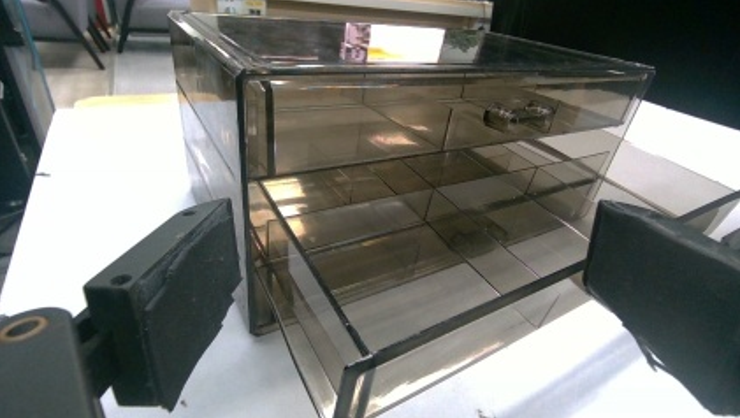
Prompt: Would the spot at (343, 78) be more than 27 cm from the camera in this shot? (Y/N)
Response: N

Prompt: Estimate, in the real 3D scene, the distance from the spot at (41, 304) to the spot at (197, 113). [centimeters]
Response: The direct distance between the spot at (41, 304) and the spot at (197, 113) works out to 11 cm.

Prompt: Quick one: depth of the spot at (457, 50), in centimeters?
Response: From where the picture was taken, the spot at (457, 50) is about 19 cm away.

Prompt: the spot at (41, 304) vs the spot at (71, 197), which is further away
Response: Out of the spot at (41, 304) and the spot at (71, 197), the one further from the camera is the spot at (71, 197).

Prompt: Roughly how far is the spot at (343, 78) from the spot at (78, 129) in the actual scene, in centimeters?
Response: As the crow flies, the spot at (343, 78) to the spot at (78, 129) is 32 cm.

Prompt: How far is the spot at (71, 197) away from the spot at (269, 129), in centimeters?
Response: The real-world distance between the spot at (71, 197) and the spot at (269, 129) is approximately 20 cm.

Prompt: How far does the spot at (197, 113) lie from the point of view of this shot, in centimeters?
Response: Relative to the camera, the spot at (197, 113) sits at a depth of 17 cm.

